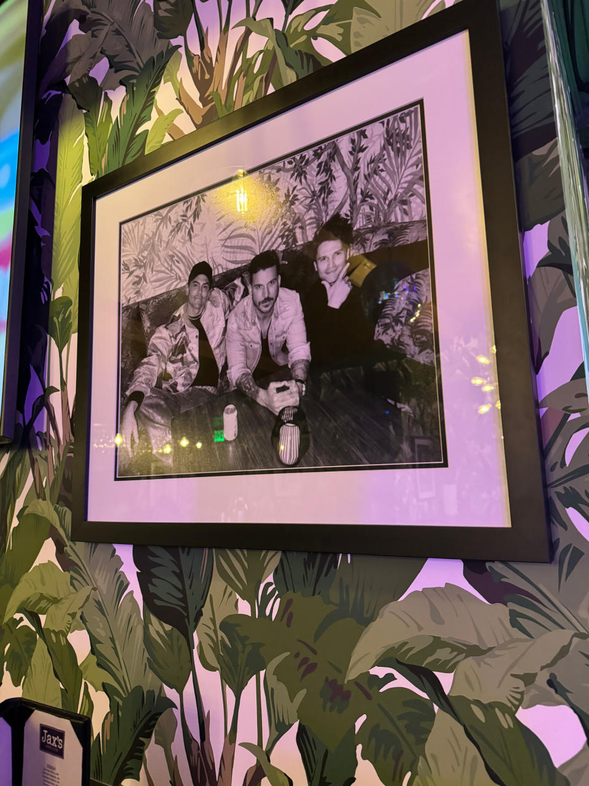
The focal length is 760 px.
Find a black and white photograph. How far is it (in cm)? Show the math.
Position in the image: (285, 315)
Edge pixels: (131, 479), (423, 132)
Apparent span = sqrt((423 - 131)**2 + (479 - 132)**2) = 454 px
True span ~ 66.0 cm
Distance = focal length * true span / apparent span = 760 * 66.0 / 454 = 110.5 cm
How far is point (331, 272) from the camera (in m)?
1.07
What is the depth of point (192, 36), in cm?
132.2
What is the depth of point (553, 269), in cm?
92.1
